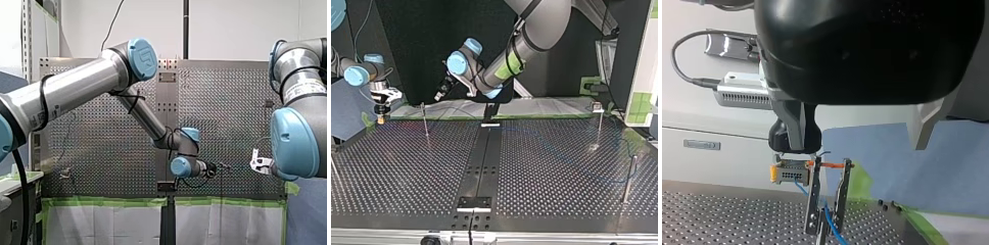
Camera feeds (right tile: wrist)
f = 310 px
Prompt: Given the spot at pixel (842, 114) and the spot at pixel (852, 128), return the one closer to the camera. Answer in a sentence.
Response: Of the two, the spot at pixel (842, 114) and the spot at pixel (852, 128), the one nearest the camera is the spot at pixel (852, 128).

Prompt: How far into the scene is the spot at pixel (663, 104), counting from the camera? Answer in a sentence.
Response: The spot at pixel (663, 104) is at a depth of 1.27 m.

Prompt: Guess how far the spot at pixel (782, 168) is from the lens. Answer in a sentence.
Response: The scene depth at the spot at pixel (782, 168) is 0.39 m.

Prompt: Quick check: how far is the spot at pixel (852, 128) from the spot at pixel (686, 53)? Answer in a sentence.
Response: The vector from the spot at pixel (852, 128) to the spot at pixel (686, 53) has a length of 0.73 m.

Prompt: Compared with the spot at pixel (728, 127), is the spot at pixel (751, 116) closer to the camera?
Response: Nope

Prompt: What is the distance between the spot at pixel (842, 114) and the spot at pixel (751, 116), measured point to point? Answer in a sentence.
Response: The spot at pixel (751, 116) lies at a distance from the spot at pixel (842, 114) of about 0.38 m.

